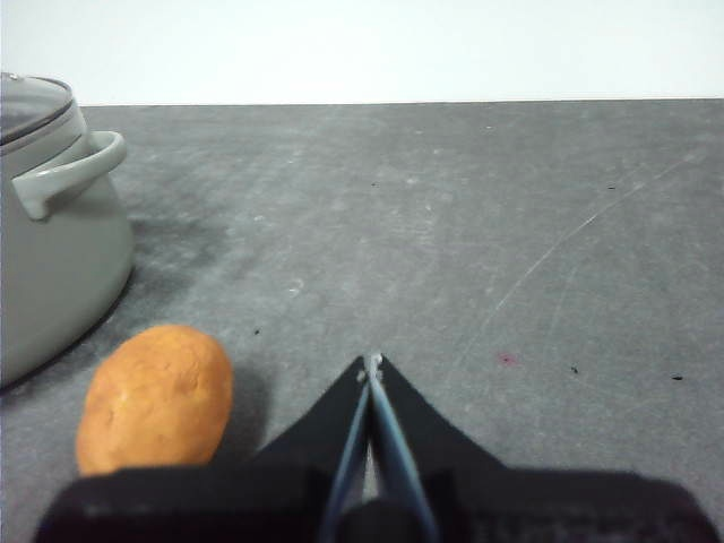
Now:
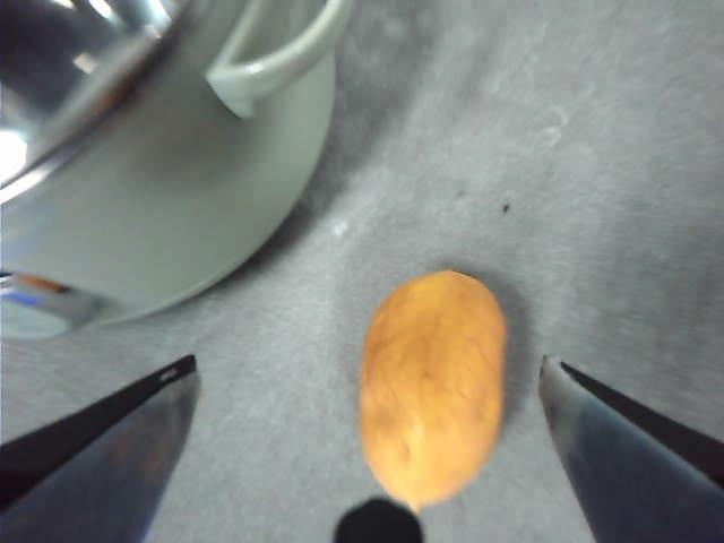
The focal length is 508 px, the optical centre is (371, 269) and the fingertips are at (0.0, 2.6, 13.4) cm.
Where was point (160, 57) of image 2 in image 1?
out of view
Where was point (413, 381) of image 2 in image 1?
[127, 366]
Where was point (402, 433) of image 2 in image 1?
[109, 403]
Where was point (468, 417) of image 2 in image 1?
[173, 386]
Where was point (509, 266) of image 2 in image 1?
[255, 363]
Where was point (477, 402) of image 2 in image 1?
[183, 377]
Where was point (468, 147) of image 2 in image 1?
[232, 303]
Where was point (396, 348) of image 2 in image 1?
[120, 355]
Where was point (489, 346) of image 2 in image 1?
[203, 353]
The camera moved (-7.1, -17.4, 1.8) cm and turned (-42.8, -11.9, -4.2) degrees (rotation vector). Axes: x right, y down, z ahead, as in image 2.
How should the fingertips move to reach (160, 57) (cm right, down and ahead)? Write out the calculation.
In image 1: out of view, so can't triangulate
Estimated depth ~ 15.1 cm
Right of the camera = (x - centre x) * depth / focal length = (160 - 371) * 15.1 / 508 = -6.3 cm
Down from the camera = (y - centre y) * depth / focal length = (57 - 269) * 15.1 / 508 = -6.3 cm
From the fingertips = (right, down, depth) - fingertips = (-6.3, -6.3, 15.1) - (0.0, 2.6, 13.4) = (-6.3, -8.9, 1.7) cm
Is that point where the fingertips would close? no
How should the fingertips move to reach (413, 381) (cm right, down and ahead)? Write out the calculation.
In image 1: (127, 366)
Lens distortion: small
Corrected for the turn = (127, 366) rotated by (42.8, 11.9, 4.2) degrees = (231, -58)
Shift in y = -58 - 381 = -439 px
Pixels from centre = -58 - 269 = -327 px
Depth = (focal length * move down - pixels from centre * move ahead) / shift = (508 * (-17.4) - (-327) * 1.8) / (-439) = (-8839.2 - (-588.6)) / (-439) = -8250.6 / (-439) = 18.8 cm
Right of the camera = (x - centre x) * depth / focal length = (413 - 371) * 18.8 / 508 = 1.6 cm
Down from the camera = (y - centre y) * depth / focal length = (381 - 269) * 18.8 / 508 = 4.1 cm
From the fingertips = (right, down, depth) - fingertips = (1.6, 4.1, 18.8) - (0.0, 2.6, 13.4) = (1.6, 1.5, 5.4) cm
Is that point where the fingertips would close? no
